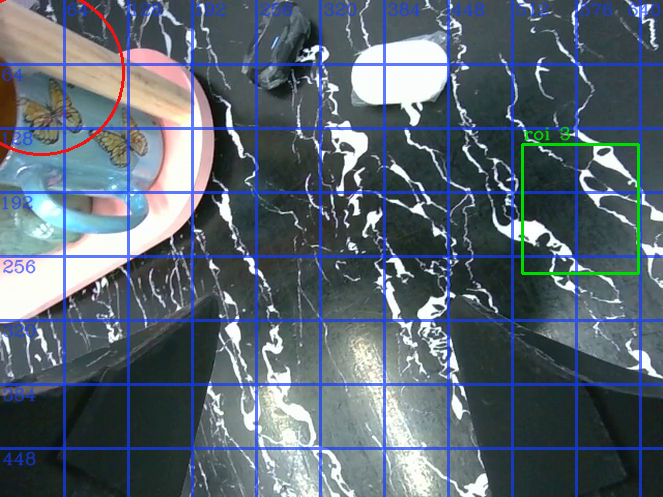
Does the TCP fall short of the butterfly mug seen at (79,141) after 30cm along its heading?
Nope.
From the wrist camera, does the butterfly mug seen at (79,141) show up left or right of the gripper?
Left.
